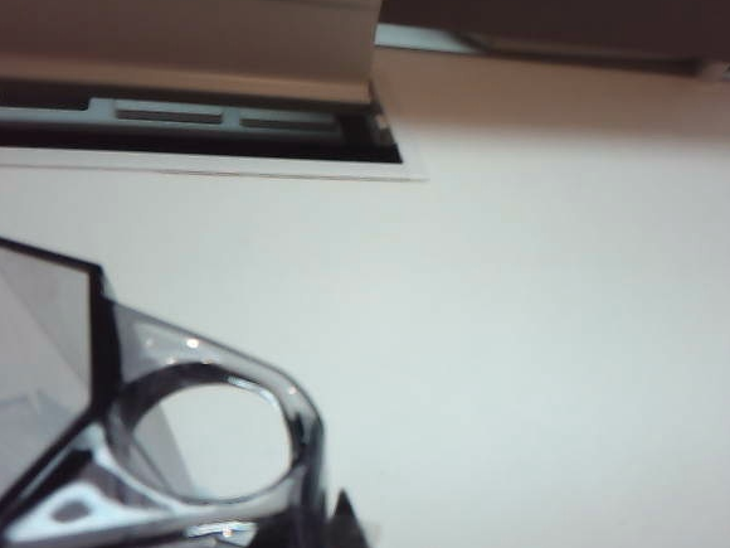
Okay, the spot at x=256, y=174 versus the spot at x=11, y=280: which one's closer to the camera?
spot at x=11, y=280

The spot at x=27, y=302 is how far from the camera? Report lengths in cm.
22.1

depth check: the spot at x=325, y=534 vs the spot at x=527, y=325, which is farther
spot at x=527, y=325

I need to know if the spot at x=349, y=362 is closer than 50 centimeters to the camera.
Yes

distance from the spot at x=349, y=362 to the spot at x=256, y=174? Report lengths in cm.
12.6

How far back from the lens is the spot at x=653, y=105? Report lengths in cm.
46.3

